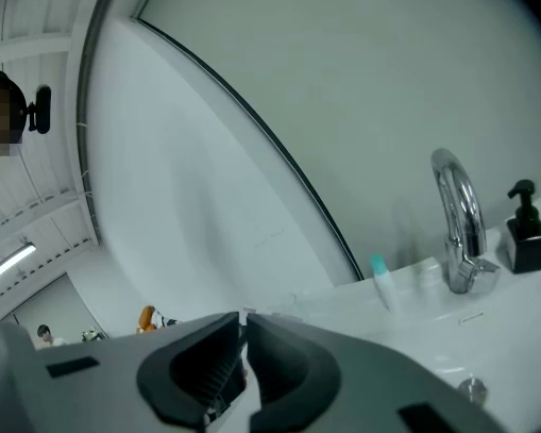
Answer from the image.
**Question:** Which is nearest the camera out of point (157,321) and point (229,205)? Return JSON.
**Answer:** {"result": "point (229,205)"}

**Question:** depth from camera for point (368,184)
Use centimeters. Return JSON.
**Answer:** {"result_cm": 42}

**Question:** Can you tell how far point (332,239) is from the camera? Use centimeters. Return JSON.
**Answer:** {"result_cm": 50}

